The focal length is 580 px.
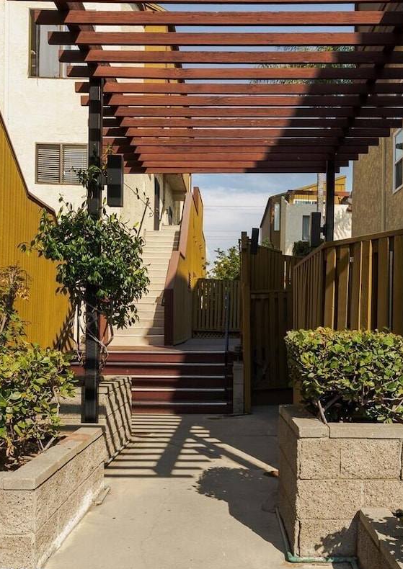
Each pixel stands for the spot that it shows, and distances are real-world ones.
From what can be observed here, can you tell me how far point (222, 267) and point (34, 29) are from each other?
17900 mm

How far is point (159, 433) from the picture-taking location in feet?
25.1

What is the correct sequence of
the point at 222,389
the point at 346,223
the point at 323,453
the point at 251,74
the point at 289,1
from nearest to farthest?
the point at 323,453 → the point at 289,1 → the point at 251,74 → the point at 222,389 → the point at 346,223

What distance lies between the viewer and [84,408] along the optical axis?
5.38 metres

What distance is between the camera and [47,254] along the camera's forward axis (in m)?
5.42

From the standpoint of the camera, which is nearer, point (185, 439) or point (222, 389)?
point (185, 439)

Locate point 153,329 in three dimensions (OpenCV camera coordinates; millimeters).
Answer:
(-962, 912, 11861)

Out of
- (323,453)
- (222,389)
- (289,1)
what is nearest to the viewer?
(323,453)

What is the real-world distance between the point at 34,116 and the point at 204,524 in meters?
10.8

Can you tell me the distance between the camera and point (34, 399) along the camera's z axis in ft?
12.6

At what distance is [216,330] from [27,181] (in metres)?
6.60

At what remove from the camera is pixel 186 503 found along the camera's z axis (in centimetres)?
488

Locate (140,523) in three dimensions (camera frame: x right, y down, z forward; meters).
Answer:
(-0.46, 1.80, 4.43)

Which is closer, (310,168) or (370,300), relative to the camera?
(370,300)

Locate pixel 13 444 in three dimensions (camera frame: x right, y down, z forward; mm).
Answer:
(-1238, 1051, 3877)

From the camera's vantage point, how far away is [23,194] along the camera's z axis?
7200 millimetres

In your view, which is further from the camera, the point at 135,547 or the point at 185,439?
the point at 185,439

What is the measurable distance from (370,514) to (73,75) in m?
4.71

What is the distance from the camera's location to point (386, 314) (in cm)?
459

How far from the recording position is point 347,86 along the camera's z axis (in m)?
5.99

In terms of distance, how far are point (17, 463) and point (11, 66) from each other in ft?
36.5

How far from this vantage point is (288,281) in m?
11.8

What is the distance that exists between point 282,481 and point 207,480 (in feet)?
4.40
